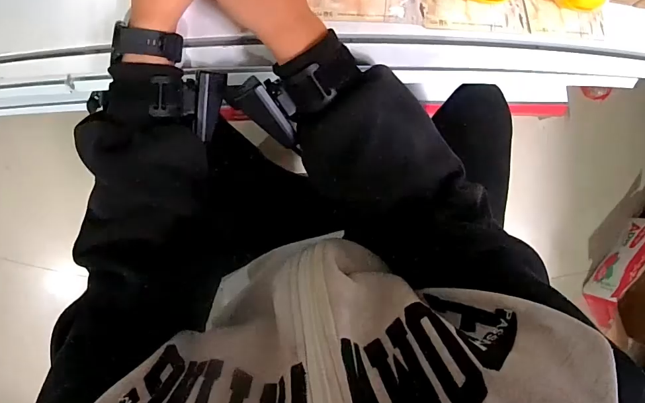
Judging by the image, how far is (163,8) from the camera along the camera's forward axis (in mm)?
299

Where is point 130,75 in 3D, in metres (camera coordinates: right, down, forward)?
(-0.163, -0.105, 0.306)

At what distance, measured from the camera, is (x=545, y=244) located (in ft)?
3.576

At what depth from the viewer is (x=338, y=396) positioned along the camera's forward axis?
20.2 centimetres

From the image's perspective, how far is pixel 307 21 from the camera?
31.5cm

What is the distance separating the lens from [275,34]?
30.7 cm

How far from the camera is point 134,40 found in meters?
0.298

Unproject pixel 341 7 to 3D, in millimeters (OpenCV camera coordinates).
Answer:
(23, -178, 350)

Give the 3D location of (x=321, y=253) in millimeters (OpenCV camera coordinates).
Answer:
(0, 39, 308)

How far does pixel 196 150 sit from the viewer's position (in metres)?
0.319

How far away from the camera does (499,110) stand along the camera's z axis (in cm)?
68.3

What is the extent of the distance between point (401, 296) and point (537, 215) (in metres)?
0.963

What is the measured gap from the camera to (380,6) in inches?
13.75
